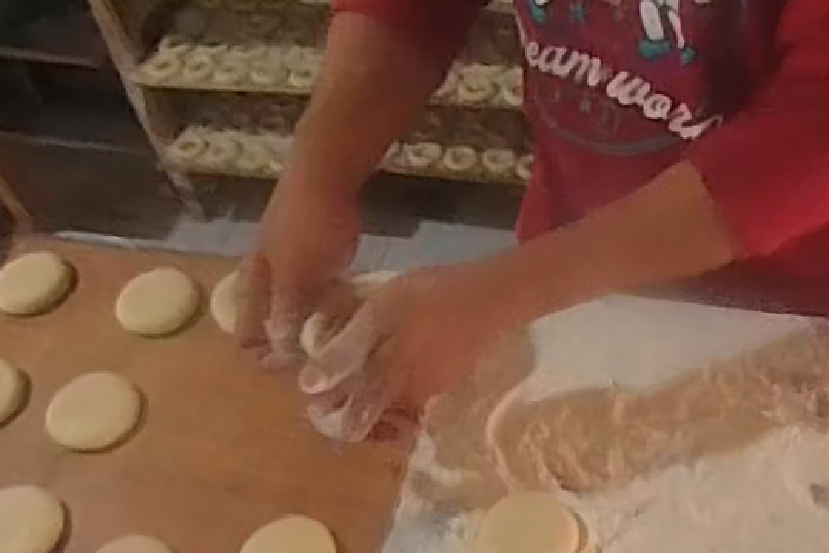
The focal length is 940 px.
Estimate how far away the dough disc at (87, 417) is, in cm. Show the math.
Edges: (45, 411), (142, 411)
Actual size ≈ 7.4 cm
Size in the image = 142 - 45 = 97 px
Distance from the camera = focal length · actual size / size in the image = 940 · 7.4 / 97 = 71.7 cm
